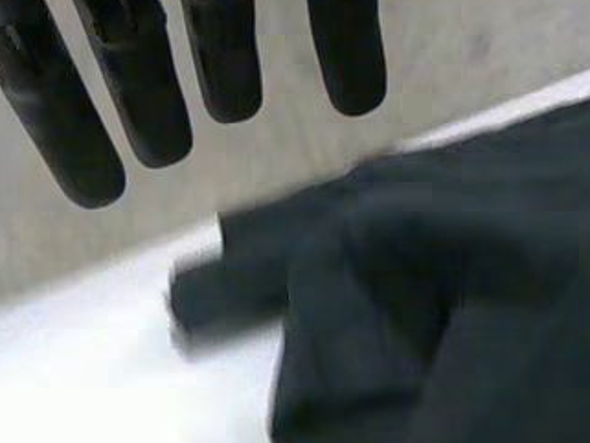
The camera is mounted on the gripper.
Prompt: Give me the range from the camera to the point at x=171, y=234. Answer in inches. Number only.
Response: 29.2

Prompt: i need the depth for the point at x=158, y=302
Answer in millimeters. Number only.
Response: 582

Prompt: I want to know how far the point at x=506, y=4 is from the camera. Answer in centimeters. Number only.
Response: 85.6

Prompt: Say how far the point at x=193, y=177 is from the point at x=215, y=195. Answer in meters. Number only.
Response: 0.029

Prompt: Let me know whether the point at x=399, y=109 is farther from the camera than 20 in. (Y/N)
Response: Y

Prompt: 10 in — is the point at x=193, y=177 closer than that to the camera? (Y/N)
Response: N

